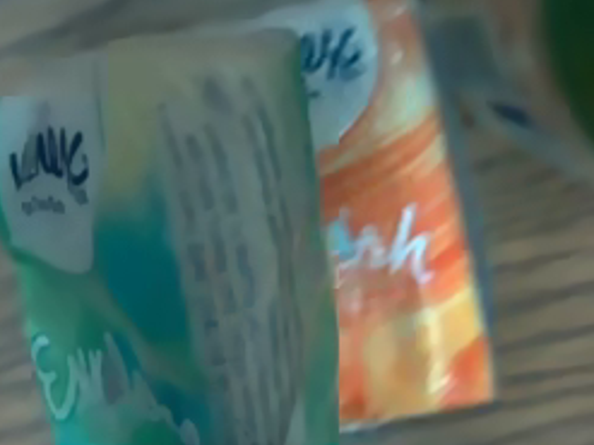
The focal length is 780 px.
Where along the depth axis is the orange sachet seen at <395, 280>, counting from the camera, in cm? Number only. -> 14.1
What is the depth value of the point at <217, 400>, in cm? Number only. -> 8.4
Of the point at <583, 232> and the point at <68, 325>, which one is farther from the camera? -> point at <583, 232>
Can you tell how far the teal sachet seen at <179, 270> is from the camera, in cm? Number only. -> 8.3
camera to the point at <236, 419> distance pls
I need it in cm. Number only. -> 8.4
